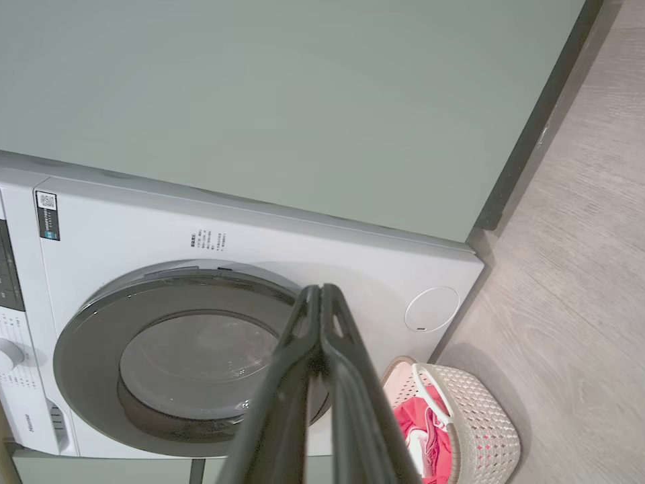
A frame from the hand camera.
What's the z-distance of the basket at column 480, row 417 from the camera? Round it. It's about 49 centimeters away.
How far is the spot at column 203, row 369 located from the basket at column 480, row 417? Round it. About 51 centimeters apart.
Is it more than 100 centimeters from the camera to the spot at column 215, row 416? No
Checking: how far is the spot at column 20, row 267 from my camera right now? Round it. Estimated at 46 centimeters.
What's the length of the vector from the spot at column 53, row 286 to the spot at column 133, row 149? Round it. About 25 centimeters.
between the spot at column 53, row 286 and the spot at column 203, row 369 which is further from camera The spot at column 203, row 369 sits farther back.
